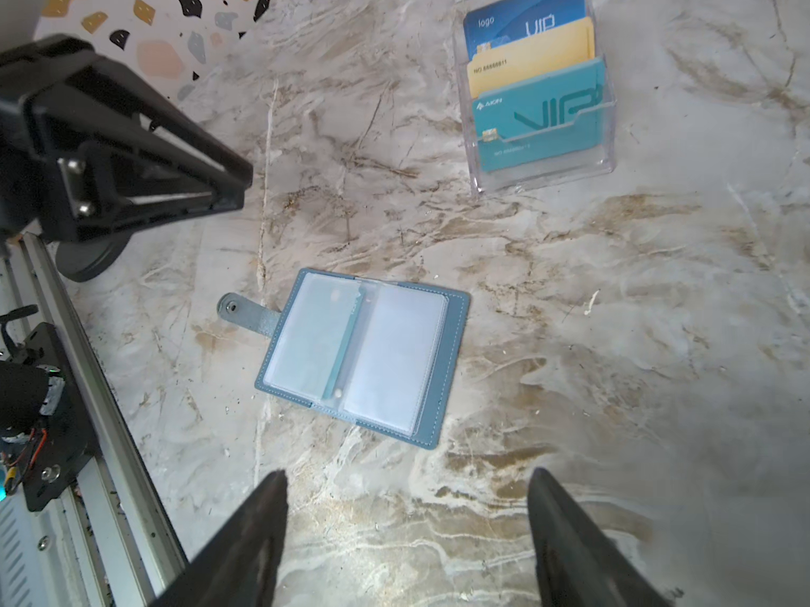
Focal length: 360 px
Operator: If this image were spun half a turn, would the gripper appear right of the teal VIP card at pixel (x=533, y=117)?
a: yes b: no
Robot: a: yes
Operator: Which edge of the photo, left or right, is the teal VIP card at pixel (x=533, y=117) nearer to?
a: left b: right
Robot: b: right
